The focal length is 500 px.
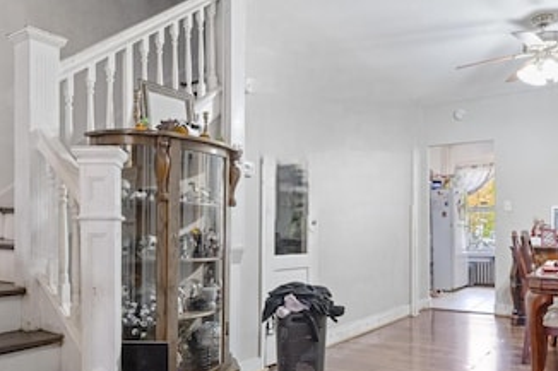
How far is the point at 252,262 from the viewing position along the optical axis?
11.8ft

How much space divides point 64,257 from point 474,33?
360 centimetres

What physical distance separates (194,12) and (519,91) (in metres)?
4.29

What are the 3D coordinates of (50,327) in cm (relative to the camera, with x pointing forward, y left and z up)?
(217, 99, -62)

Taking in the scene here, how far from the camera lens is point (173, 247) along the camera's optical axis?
2435 mm

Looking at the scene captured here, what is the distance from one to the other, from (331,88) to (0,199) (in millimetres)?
2810

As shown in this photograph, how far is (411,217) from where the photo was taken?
5973 mm

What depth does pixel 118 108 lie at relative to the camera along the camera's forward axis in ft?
11.2

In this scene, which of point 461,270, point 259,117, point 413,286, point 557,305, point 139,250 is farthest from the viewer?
point 461,270

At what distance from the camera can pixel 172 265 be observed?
242cm

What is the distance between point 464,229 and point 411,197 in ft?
12.1

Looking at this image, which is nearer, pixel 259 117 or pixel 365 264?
pixel 259 117

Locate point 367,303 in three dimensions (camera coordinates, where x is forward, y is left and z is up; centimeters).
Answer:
(499, -92, -123)

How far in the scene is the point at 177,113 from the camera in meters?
3.03

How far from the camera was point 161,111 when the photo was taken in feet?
9.60

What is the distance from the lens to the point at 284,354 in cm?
274

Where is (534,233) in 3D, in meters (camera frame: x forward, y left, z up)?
(5.49, -2.94, -0.56)

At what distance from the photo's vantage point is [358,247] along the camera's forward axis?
16.2 ft

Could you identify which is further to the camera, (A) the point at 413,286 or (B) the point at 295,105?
(A) the point at 413,286

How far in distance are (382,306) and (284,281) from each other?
6.03ft

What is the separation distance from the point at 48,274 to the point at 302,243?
7.24 ft

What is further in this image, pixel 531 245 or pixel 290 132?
pixel 531 245

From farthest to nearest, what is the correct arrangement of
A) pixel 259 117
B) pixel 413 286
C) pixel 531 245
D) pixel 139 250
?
pixel 413 286 > pixel 531 245 > pixel 259 117 > pixel 139 250
